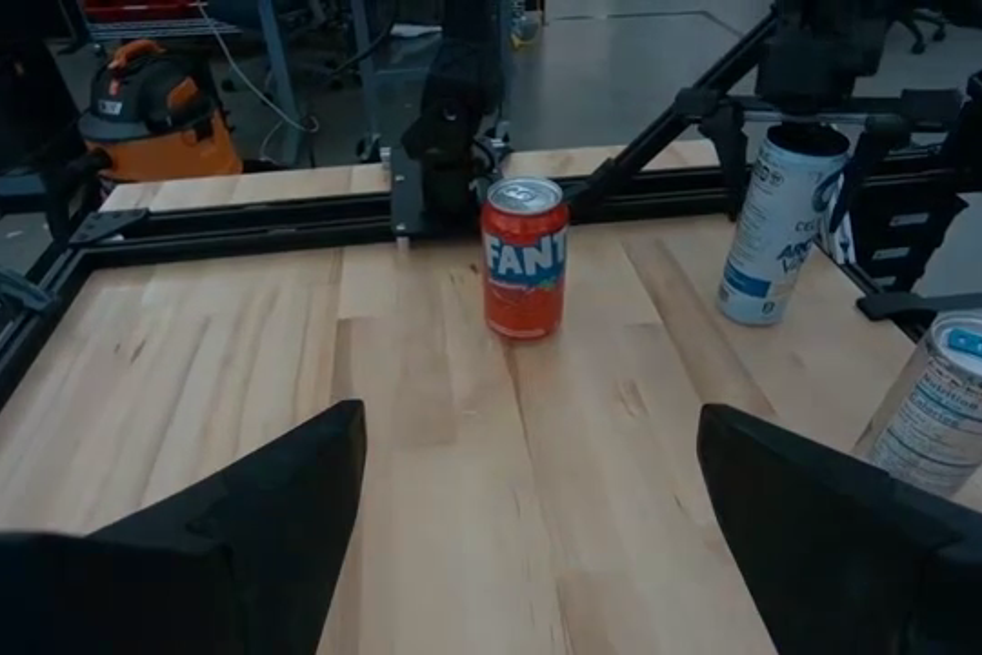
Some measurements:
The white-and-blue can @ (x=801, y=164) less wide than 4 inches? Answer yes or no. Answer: Yes
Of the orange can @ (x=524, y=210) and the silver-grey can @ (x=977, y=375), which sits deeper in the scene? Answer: orange can
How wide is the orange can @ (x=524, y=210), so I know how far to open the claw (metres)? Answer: 0.060
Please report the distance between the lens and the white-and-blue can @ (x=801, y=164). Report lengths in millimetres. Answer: 408
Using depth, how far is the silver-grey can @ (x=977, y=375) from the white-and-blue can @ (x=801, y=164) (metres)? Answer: 0.193
